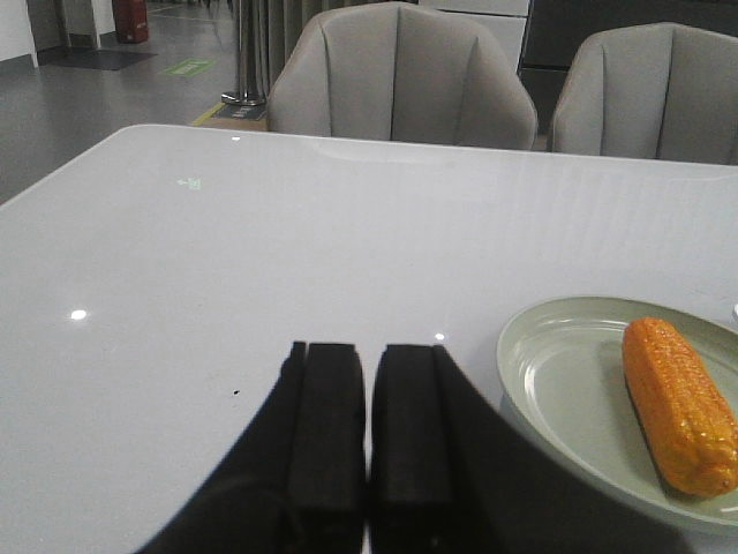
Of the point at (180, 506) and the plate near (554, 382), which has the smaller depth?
the point at (180, 506)

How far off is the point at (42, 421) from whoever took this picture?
33.0cm

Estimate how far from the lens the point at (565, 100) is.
105.6cm

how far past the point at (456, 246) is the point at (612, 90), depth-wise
53.6cm

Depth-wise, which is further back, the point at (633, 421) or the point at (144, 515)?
the point at (633, 421)

